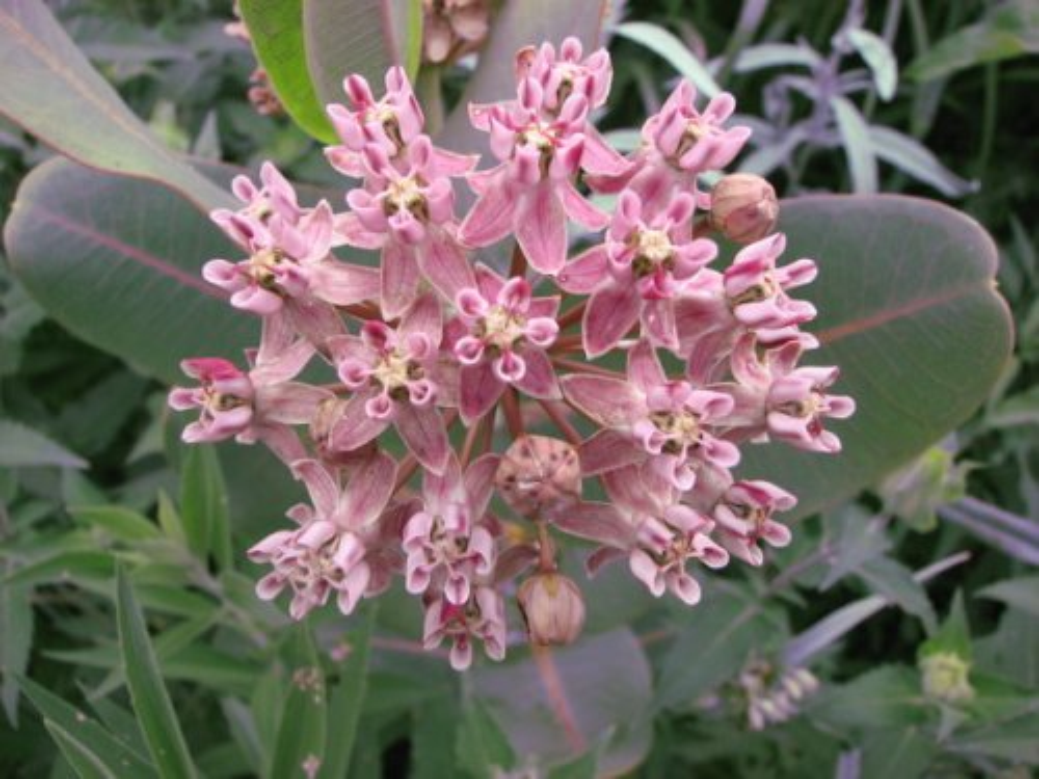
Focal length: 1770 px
Is the clustered bud group near x=514, y=358 more than 2.1 in in width?
(a) No
(b) Yes
b

To pick up the pink petal near x=543, y=229, how wide is it across?
0.2 in

I want the one farther from the camera, the clustered bud group near x=514, y=358 or the broad oval leaf near x=890, y=333.
(a) the clustered bud group
(b) the broad oval leaf
b

